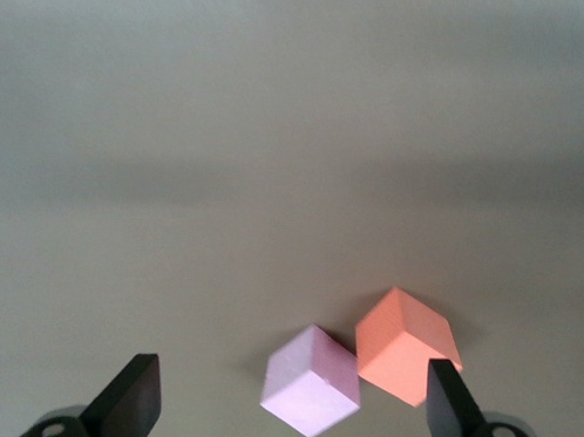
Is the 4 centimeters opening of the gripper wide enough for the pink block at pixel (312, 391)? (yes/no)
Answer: no
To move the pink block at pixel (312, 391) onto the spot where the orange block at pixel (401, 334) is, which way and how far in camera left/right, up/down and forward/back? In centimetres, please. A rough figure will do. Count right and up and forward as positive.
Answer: 7, 6, -3
